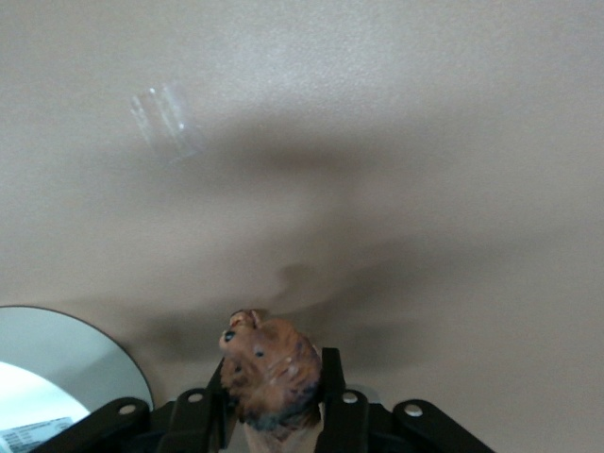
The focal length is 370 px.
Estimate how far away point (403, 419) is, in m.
0.104
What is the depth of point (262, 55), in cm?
14.2
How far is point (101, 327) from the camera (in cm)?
17.7
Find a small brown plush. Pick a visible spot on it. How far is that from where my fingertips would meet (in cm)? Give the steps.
Where the fingertips would meet: at (282, 368), depth ≈ 16.4 cm
Small brown plush: at (271, 365), depth ≈ 12.5 cm
Ahead = object depth - fingertip depth = 12.5 - 16.4 = -3.9 cm
Right of the fingertips ≈ -0.1 cm
Down from the fingertips ≈ -1.6 cm
Straight-line distance = sqrt(ahead^2 + right^2 + down^2) = sqrt((-3.9)^2 + (-0.1)^2 + (-1.6)^2) = 4.2 cm
